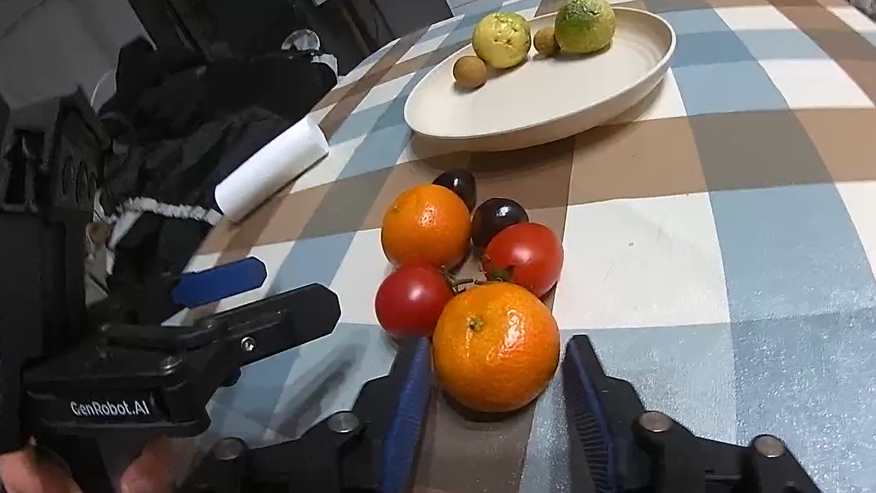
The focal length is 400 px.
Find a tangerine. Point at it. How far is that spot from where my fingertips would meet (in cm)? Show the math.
Where the fingertips would meet: pixel (498, 360), depth ≈ 12.9 cm
Tangerine: pixel (496, 336), depth ≈ 11.0 cm
Forward = object depth − fingertip depth = 11.0 − 12.9 = -1.9 cm
Right of the fingertips ≈ -0.1 cm
Down from the fingertips ≈ -1.3 cm
Straight-line distance = √(forward² + right² + down²) = √((-1.9)² + (-0.1)² + (-1.3)²) = 2.3 cm
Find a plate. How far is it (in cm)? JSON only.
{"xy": [546, 99], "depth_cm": 24.9}
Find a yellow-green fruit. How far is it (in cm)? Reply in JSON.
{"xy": [500, 35], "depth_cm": 27.6}
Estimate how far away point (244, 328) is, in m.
0.104
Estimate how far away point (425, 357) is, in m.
0.110
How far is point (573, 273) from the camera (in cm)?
15.4
